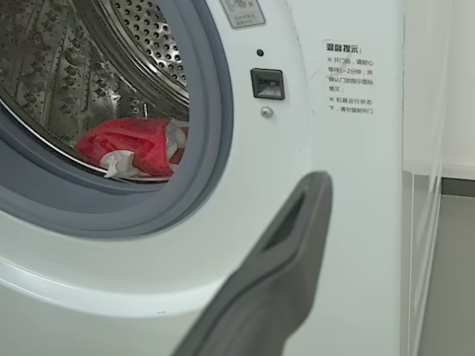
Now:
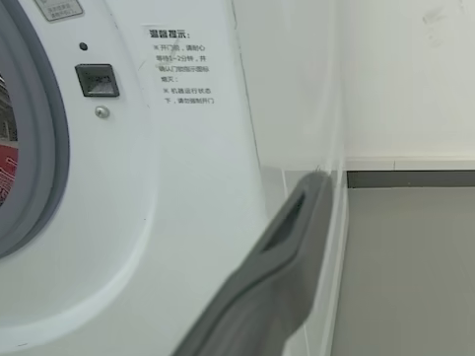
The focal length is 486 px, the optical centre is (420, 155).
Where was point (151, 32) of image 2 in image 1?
[328, 45]
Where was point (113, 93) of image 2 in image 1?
[280, 96]
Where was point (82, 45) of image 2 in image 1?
[259, 52]
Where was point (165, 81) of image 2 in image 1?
[332, 90]
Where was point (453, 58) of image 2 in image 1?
out of view
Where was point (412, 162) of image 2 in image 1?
out of view
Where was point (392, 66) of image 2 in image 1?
out of view
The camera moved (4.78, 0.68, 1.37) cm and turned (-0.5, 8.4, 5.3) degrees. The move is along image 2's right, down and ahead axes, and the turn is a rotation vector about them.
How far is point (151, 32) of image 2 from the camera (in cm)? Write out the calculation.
Same point in image 1: (328, 45)
Lens distortion: small
With the camera's turn undone = (328, 45) rotated by (0.5, -8.4, -5.3) degrees = (241, 49)
Shift in x = 241 − 151 = 90 px
Pixels from centre = 241 − 420 = -179 px
Depth = (focal length × move right − pixels from centre × move ahead) ÷ shift = (486 × 4.78 − (-179) × 1.37) ÷ 90 = (2323.08 − (-245.23)) ÷ 90 = 2568.31 ÷ 90 = 28.5 cm
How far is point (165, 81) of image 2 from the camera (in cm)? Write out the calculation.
Same point in image 1: (332, 90)
Lens distortion: small
With the camera's turn undone = (332, 90) rotated by (0.5, -8.4, -5.3) degrees = (250, 95)
Shift in x = 250 − 165 = 85 px
Pixels from centre = 250 − 420 = -170 px
Depth = (focal length × move right − pixels from centre × move ahead) ÷ shift = (486 × 4.78 − (-170) × 1.37) ÷ 85 = (2323.08 − (-232.9)) ÷ 85 = 2555.98 ÷ 85 = 30.1 cm
